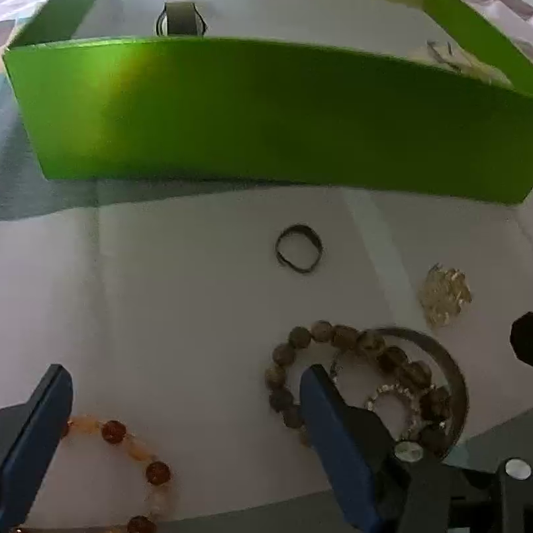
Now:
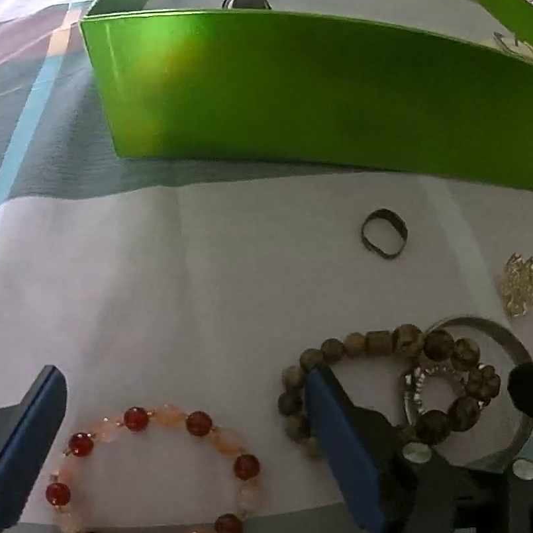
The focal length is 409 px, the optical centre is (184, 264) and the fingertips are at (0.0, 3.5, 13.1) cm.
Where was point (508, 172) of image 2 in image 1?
[437, 181]
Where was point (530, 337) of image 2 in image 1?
[453, 345]
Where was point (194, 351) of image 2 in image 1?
[111, 364]
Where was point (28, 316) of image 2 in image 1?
out of view
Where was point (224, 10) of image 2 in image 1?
[153, 36]
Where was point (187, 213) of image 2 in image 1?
[106, 233]
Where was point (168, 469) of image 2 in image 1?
[85, 474]
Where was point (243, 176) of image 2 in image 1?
[162, 195]
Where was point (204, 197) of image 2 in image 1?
[123, 217]
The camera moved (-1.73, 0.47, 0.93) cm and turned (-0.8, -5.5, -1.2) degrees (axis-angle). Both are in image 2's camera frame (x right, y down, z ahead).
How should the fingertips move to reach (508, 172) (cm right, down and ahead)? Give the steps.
In image 1: (437, 181)
Lens distortion: too large to triangulate
Depth ≈ 15.4 cm
Right of the camera ≈ 16.4 cm
Down from the camera ≈ -4.6 cm
From the fingertips = (right, down, depth) − fingertips = (16.4, -4.6, 15.4) − (0.0, 3.5, 13.1) = (16.4, -8.1, 2.3) cm
Would the fingertips close on that exact spot? no
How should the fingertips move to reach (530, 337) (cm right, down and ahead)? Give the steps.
In image 1: (453, 345)
Lens distortion: too large to triangulate
Depth ≈ 12.0 cm
Right of the camera ≈ 14.1 cm
Down from the camera ≈ 3.0 cm
From the fingertips = (right, down, depth) − fingertips = (14.1, 3.0, 12.0) − (0.0, 3.5, 13.1) = (14.1, -0.5, -1.1) cm
Would the fingertips close on that exact spot? no
